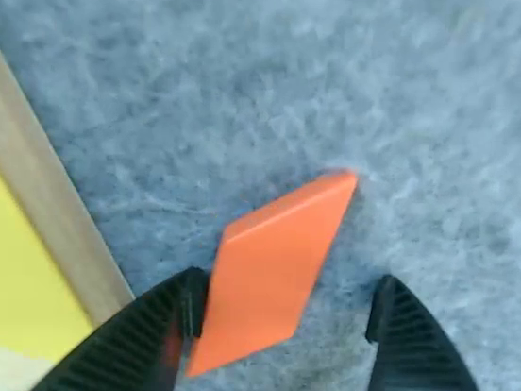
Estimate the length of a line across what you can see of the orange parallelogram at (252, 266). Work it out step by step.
True size ≈ 2.5 cm
Edge pixels: (218, 252), (309, 290)
Size in pixels = √((309 - 218)² + (290 - 252)²) = 99 px
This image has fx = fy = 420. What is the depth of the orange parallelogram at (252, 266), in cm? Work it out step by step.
Distance from the camera = focal length × true size / size in pixels = 420 × 2.5 / 99 = 10.6 cm
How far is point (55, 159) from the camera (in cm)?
9.7
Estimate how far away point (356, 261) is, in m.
0.11
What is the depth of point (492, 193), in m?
0.10
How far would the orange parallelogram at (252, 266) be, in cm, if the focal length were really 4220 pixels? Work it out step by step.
Distance from the camera = focal length × true size / size in pixels = 4220 × 2.5 / 99 = 106.6 cm
